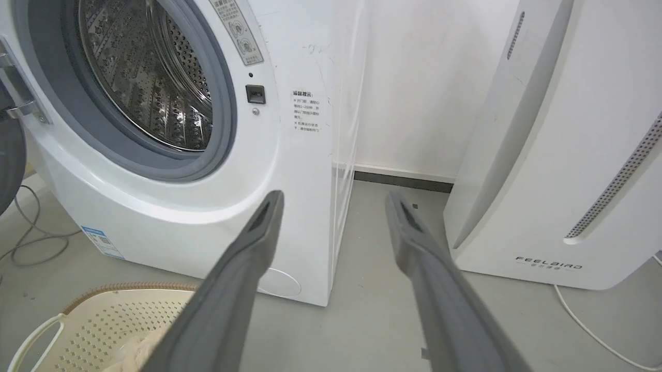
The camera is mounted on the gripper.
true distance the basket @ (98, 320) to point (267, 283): 32 centimetres.
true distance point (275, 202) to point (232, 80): 27 centimetres.
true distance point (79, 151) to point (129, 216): 15 centimetres.
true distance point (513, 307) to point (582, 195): 31 centimetres.
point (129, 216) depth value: 50 centimetres.
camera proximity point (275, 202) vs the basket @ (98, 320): Point (275, 202).
